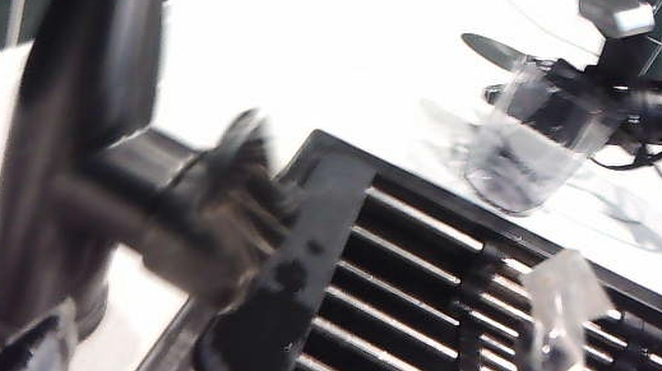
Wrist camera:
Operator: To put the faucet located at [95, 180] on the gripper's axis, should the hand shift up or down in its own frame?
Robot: down
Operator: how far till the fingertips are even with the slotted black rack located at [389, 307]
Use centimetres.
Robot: 21.4
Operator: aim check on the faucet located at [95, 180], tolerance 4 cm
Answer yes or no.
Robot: No
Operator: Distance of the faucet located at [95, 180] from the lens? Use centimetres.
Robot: 16.8
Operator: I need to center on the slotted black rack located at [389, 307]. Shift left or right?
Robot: right
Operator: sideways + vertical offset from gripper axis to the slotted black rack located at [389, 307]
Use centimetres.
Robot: right: 3.9, down: 22.9
